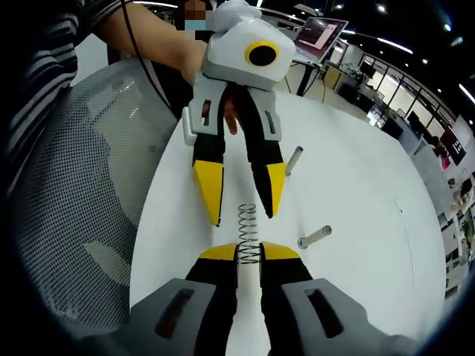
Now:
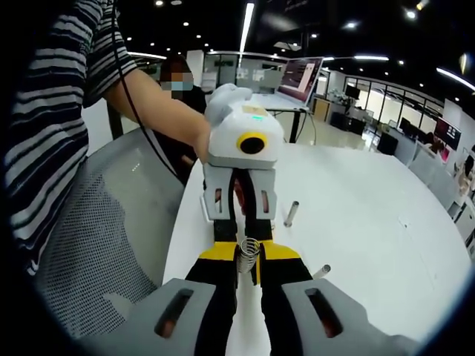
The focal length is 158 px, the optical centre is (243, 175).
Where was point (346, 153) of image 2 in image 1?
[353, 120]
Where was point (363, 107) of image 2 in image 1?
[375, 87]
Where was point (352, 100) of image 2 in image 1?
[365, 77]
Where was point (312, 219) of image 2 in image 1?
[312, 173]
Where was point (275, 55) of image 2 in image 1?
[294, 16]
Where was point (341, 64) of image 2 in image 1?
[361, 40]
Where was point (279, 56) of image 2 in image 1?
[297, 18]
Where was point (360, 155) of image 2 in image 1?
[366, 127]
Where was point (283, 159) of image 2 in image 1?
[287, 107]
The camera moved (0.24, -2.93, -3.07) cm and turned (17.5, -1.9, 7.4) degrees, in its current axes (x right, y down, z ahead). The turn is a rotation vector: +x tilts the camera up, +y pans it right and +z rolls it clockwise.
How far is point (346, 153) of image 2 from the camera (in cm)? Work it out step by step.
Match in image 1: (353, 120)
Lens distortion: too large to triangulate
Estimated depth: about 62.9 cm
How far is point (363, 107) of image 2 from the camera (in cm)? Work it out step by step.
Match in image 1: (375, 87)
Lens distortion: too large to triangulate
Estimated depth: about 389.5 cm
